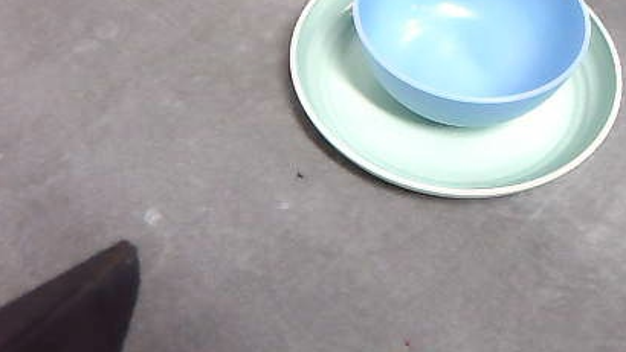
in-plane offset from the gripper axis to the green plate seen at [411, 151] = Right: 0.007 meters / down: 0.101 meters
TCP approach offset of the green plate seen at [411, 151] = 0.256 meters
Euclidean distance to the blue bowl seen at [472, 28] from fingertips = 0.349 meters
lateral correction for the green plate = Right: 0.007 meters
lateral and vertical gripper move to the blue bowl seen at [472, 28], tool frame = Right: 0.049 meters / down: 0.051 meters
